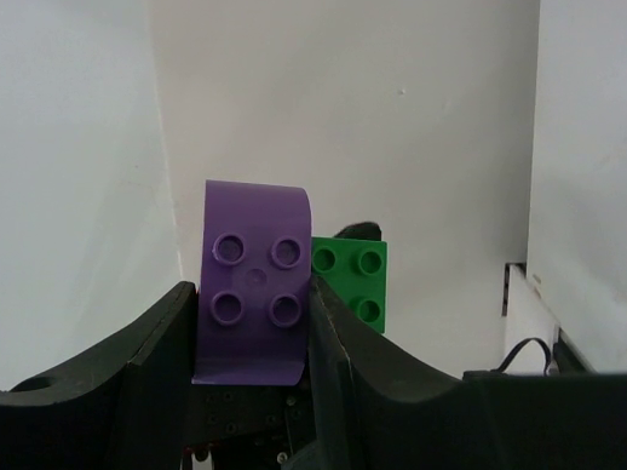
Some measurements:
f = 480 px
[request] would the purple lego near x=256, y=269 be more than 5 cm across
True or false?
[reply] false
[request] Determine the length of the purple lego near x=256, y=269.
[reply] It's 5.8 cm long.
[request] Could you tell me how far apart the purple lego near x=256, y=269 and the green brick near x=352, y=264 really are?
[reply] Around 4.7 cm.
